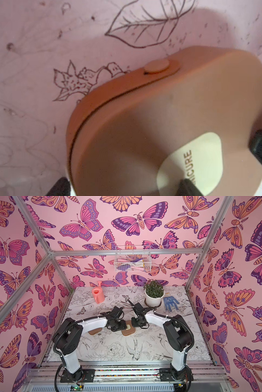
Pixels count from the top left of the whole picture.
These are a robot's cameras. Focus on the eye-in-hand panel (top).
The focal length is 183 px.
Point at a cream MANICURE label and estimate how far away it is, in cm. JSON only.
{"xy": [198, 165], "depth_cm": 9.3}
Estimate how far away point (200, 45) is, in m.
0.11
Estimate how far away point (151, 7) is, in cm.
9.0
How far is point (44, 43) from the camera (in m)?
0.08
